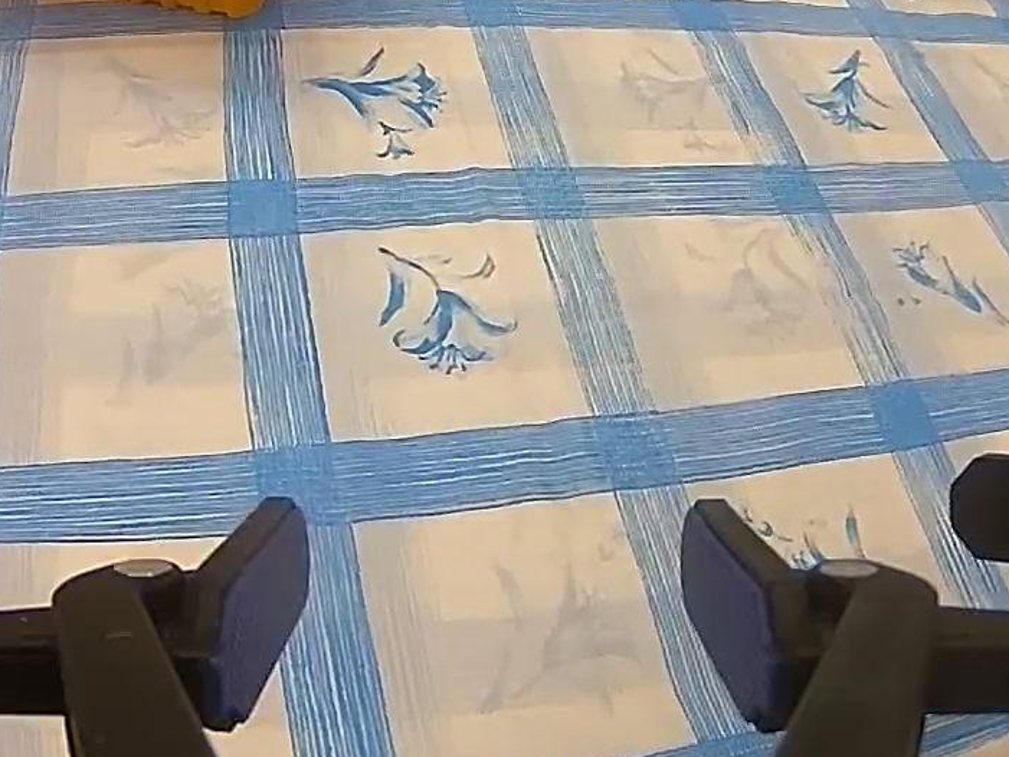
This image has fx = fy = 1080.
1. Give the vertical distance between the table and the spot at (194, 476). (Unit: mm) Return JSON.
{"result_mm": 0}
